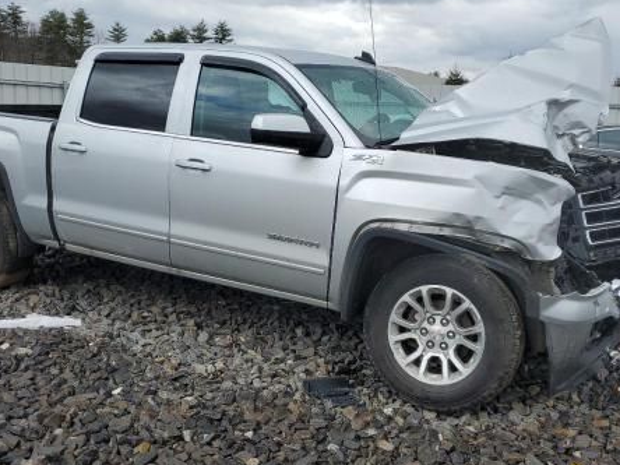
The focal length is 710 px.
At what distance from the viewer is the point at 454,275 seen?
360cm

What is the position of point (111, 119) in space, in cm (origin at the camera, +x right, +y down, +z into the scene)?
(-136, -77, 486)

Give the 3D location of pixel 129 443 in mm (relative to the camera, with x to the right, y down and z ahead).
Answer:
(-859, 1001, 3397)

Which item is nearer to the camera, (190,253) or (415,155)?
(415,155)

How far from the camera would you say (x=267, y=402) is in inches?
153

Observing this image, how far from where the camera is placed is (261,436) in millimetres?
3524

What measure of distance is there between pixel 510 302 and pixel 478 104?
117 cm

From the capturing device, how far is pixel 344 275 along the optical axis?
3.91 m

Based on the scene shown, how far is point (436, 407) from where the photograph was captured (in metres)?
3.72

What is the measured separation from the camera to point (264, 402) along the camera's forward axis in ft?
12.8

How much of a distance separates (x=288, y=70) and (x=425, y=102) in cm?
124

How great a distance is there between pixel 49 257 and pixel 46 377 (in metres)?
2.56

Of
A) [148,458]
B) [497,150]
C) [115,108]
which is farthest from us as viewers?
[115,108]

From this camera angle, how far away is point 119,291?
563 centimetres

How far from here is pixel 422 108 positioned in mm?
4883

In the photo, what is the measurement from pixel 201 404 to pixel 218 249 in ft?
3.19

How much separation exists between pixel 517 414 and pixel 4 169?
3.91m

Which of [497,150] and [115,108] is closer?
[497,150]

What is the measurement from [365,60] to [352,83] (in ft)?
3.27

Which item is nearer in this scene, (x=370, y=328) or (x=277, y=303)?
(x=370, y=328)

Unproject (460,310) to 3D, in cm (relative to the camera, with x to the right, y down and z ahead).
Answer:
(76, 40, 363)

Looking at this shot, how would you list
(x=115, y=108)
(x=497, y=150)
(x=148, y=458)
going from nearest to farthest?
(x=148, y=458), (x=497, y=150), (x=115, y=108)

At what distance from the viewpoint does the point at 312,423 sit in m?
3.66
